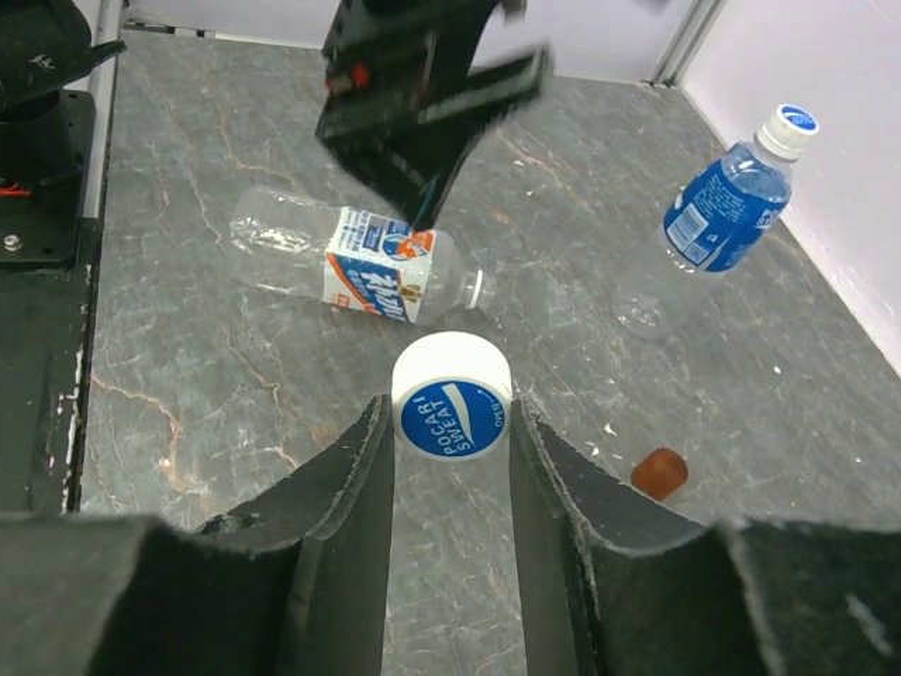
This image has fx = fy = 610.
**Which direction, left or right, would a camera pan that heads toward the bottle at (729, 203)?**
Right.

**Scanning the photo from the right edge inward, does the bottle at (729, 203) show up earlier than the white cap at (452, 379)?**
Yes.

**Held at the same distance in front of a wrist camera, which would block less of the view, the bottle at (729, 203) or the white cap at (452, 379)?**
The white cap.

